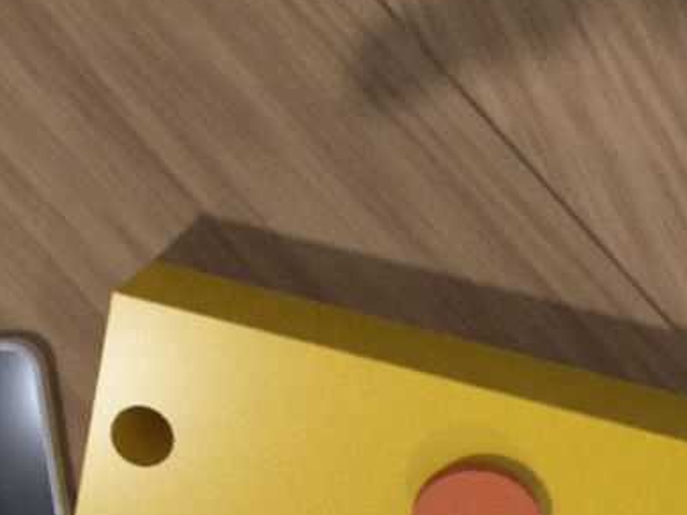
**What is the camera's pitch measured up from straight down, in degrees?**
15 deg

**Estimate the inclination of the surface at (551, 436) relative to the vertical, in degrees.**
90 deg

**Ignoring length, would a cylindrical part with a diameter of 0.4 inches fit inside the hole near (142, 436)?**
yes

